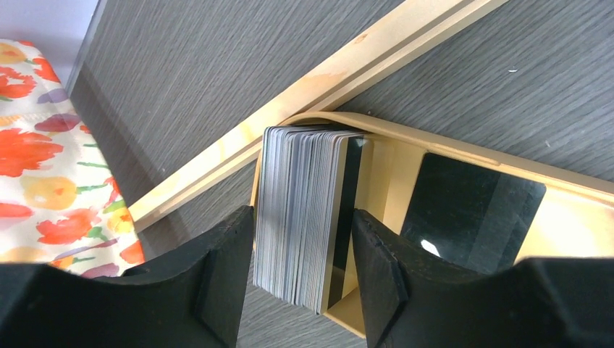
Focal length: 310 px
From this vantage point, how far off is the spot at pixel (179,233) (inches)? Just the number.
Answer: 11.4
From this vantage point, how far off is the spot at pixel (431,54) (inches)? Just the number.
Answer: 6.0
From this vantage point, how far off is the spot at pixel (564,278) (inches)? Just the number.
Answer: 1.3
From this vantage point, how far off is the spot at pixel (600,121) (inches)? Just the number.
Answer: 4.9
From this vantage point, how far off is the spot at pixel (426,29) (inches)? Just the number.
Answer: 4.7
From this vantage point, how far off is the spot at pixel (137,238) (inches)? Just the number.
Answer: 9.6
